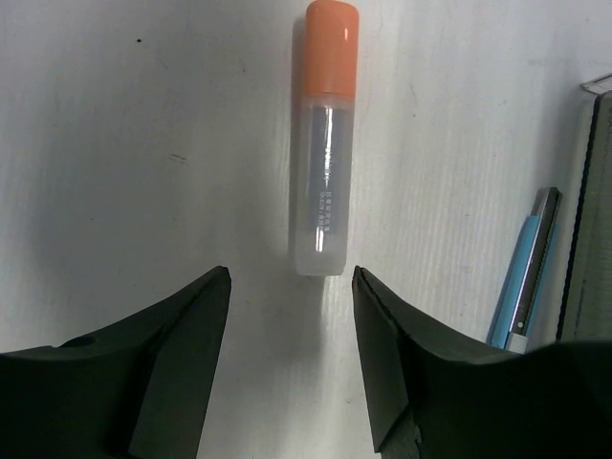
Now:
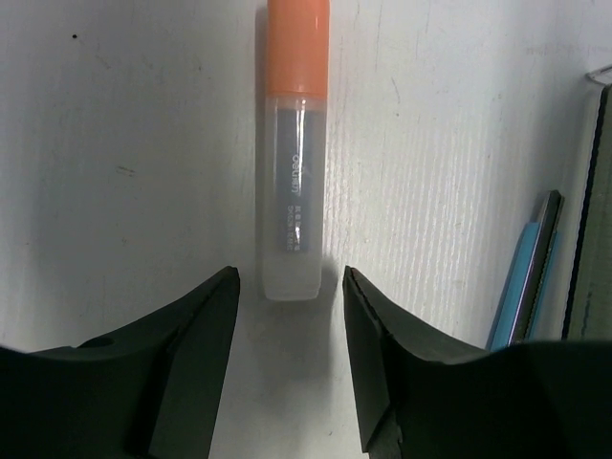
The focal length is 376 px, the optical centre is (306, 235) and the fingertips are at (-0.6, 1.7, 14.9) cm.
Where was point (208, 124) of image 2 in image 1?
[250, 120]
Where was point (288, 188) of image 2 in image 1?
[320, 177]
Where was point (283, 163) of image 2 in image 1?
[316, 154]
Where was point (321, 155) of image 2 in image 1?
[349, 149]
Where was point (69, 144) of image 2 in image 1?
[130, 133]
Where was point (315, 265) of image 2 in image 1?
[342, 245]
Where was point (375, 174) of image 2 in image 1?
[394, 168]
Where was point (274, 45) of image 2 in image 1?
[311, 52]
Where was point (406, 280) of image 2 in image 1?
[420, 264]
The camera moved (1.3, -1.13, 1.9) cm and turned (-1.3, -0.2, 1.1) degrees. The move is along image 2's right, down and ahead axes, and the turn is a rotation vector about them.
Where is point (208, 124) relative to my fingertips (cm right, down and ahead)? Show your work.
In image 1: (250, 120)
Lens distortion: small
With the camera's turn undone = (250, 120) rotated by (1.3, 0.2, -1.1) degrees = (249, 112)
Parallax in x = 249 - 208 = 41 px
Pixels from centre = 249 - 306 = -57 px
Depth = (focal length · move right - pixels from centre · move ahead) / parallax = (376 · 1.3 - (-57) · 1.9) / 41 = (488.8 - (-108.3)) / 41 = 597.1 / 41 = 14.6 cm
Right of the camera = (x - centre x) · depth / focal length = (208 - 306) · 14.6 / 376 = -3.8 cm
Down from the camera = (y - centre y) · depth / focal length = (124 - 235) · 14.6 / 376 = -4.3 cm
From the fingertips = (right, down, depth) - fingertips = (-3.8, -4.3, 14.6) - (-0.6, 1.7, 14.9) = (-3.2, -6.0, -0.3) cm
Between the fingers? no
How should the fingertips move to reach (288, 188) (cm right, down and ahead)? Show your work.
In image 1: (320, 177)
Lens distortion: small
With the camera's turn undone = (320, 177) rotated by (1.3, 0.2, -1.1) degrees = (320, 168)
Parallax in x = 320 - 288 = 32 px
Pixels from centre = 320 - 306 = 14 px
Depth = (focal length · move right - pixels from centre · move ahead) / parallax = (376 · 1.3 - 14 · 1.9) / 32 = (488.8 - 26.6) / 32 = 462.2 / 32 = 14.4 cm
Right of the camera = (x - centre x) · depth / focal length = (288 - 306) · 14.4 / 376 = -0.7 cm
Down from the camera = (y - centre y) · depth / focal length = (188 - 235) · 14.4 / 376 = -1.8 cm
From the fingertips = (right, down, depth) - fingertips = (-0.7, -1.8, 14.4) - (-0.6, 1.7, 14.9) = (-0.1, -3.5, -0.5) cm
Between the fingers? no
